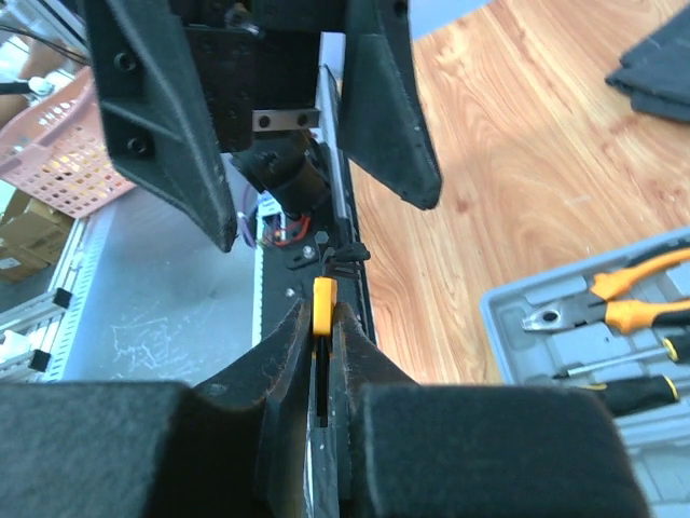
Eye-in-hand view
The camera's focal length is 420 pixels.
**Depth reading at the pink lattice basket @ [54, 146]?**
I'd say 27.5 in.

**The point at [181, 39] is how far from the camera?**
Its depth is about 4.9 in.

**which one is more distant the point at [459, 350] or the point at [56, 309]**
It would be the point at [56, 309].

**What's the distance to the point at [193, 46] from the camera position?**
6.2 in from the camera.

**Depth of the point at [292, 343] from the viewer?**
Around 4.0 in.

